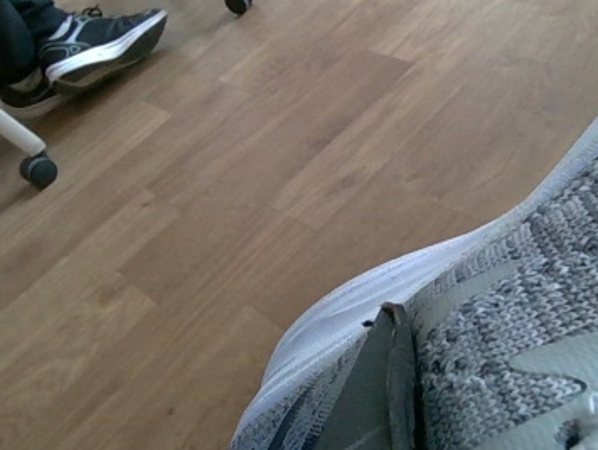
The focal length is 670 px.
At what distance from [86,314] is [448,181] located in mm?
497

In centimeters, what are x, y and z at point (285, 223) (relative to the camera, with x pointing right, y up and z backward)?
(-1.6, 0.3, -87.4)

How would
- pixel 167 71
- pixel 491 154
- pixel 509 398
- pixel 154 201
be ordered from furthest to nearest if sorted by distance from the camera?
pixel 167 71
pixel 154 201
pixel 491 154
pixel 509 398

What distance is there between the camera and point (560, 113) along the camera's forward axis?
811mm

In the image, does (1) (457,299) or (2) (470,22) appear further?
(2) (470,22)

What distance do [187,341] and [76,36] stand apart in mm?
709

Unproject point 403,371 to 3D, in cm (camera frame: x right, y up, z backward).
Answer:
(1.3, -1.7, -8.1)

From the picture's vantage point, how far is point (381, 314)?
3.69 inches

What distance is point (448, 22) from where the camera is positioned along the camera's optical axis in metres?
1.032

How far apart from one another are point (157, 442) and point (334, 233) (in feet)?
0.999

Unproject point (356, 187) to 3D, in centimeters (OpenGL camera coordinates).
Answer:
(7.5, 4.8, -86.4)

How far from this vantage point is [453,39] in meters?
0.998

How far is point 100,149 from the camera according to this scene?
1160mm

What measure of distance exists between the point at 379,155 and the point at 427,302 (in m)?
0.803

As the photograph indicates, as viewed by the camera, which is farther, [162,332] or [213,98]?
[213,98]

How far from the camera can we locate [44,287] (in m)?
0.975

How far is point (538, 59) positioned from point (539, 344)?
35.74 inches

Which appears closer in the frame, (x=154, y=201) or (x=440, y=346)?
(x=440, y=346)

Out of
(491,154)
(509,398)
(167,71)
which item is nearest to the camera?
(509,398)

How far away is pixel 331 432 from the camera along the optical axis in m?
0.072

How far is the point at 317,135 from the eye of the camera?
96.8 cm

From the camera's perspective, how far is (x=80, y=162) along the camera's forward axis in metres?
1.156

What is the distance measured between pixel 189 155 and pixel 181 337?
1.119ft
